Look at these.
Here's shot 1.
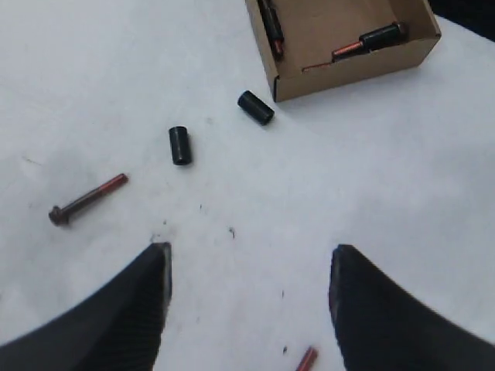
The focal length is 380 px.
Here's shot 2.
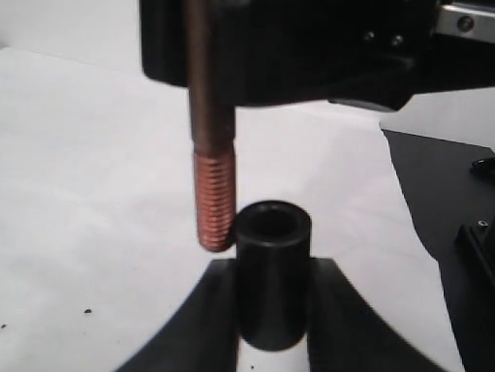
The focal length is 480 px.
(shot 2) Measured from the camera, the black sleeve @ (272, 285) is 11 cm away.
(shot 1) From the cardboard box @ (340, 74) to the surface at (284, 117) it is 6 cm.
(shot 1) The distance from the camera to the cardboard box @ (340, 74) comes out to 35 cm.
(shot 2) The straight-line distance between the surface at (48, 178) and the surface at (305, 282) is 37 cm.
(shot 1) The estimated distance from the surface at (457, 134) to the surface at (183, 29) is 29 cm.
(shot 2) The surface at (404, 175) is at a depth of 54 cm.
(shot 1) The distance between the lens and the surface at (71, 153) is 36 cm.
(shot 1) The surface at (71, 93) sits 38 cm from the camera.
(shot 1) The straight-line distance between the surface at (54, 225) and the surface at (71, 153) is 7 cm.
